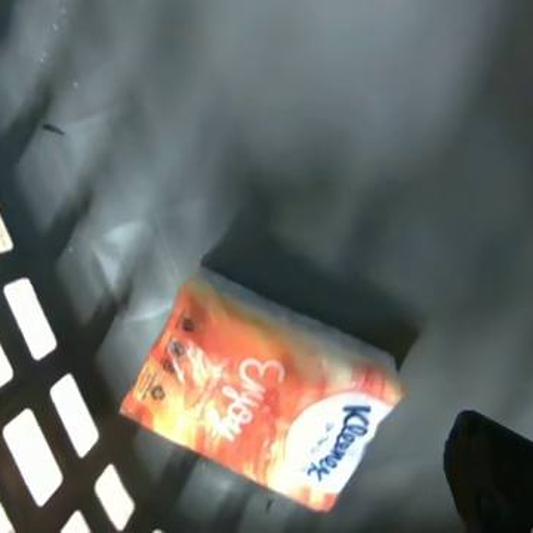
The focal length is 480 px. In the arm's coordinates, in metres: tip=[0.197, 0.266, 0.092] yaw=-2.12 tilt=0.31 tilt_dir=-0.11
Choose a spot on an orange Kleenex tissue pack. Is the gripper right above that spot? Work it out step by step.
Orange Kleenex tissue pack: at (262, 393)
Spot straight below the gripper: (230, 355)
Offset right in the picture ≈ 0.009 m
Offset up in the picture ≈ -0.011 m
Picture right, in the arm's axes = (cos(yaw), sin(yaw)) = (cos(-2.12), sin(-2.12)) = (-0.522, -0.853)
Picture up, in the arm's axes = (-sin(yaw), cos(yaw)) = (0.853, -0.522)
Move = offset right × picture right + offset up × picture up = 0.009 × (-0.522, -0.853) + (-0.011) × (0.853, -0.522) = (-0.014, -0.002) m
New position = tip + move = (0.197, 0.266) + (-0.014, -0.002) = (0.183, 0.264) m
Distance to move = √((-0.014)² + (-0.002)²) = 0.014 m
Lined up (within 0.02 m)? 0.014 < 0.02, so yes
